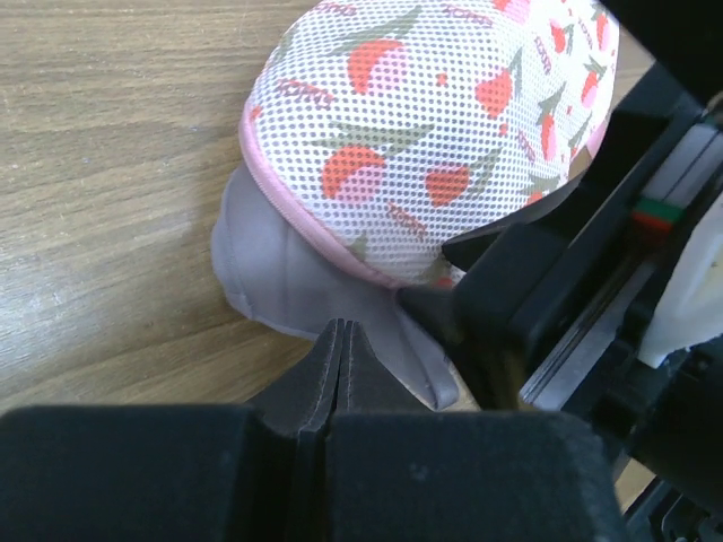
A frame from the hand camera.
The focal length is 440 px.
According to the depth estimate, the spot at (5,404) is 15.2 centimetres from the camera.
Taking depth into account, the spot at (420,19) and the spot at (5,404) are 21.0 centimetres apart.
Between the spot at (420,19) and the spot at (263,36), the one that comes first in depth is the spot at (420,19).
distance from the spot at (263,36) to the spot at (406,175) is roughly 11.5 centimetres
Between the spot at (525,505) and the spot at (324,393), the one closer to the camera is the spot at (525,505).
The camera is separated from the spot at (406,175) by 16.9 centimetres.
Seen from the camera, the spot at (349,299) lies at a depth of 17.3 centimetres.
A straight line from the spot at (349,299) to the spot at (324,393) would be 8.8 centimetres long.
